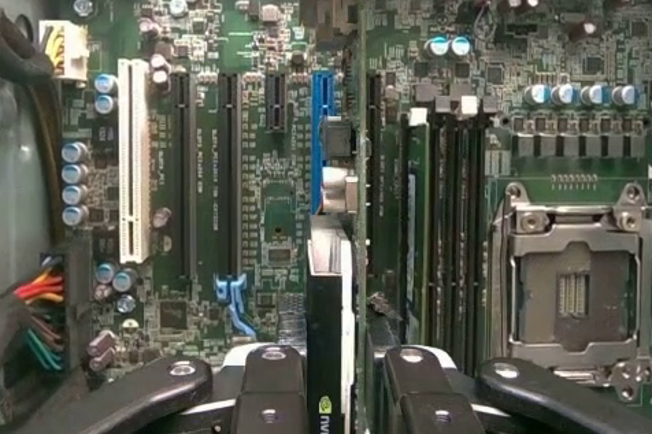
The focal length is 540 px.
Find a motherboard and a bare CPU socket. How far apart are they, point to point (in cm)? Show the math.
Motherboard: at (254, 207), depth ≈ 24.1 cm
Bare CPU socket: at (571, 289), depth ≈ 24.6 cm
Difference in the image plane ≈ 15.0 cm
Depth difference = 24.6 − 24.1 = 0.5 cm
Distance = √(difference in the image plane² + depth difference²) = √(15.0² + 0.5²) = 15.0 cm
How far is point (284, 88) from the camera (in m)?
0.234
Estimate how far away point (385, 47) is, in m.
0.241
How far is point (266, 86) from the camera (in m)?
0.234
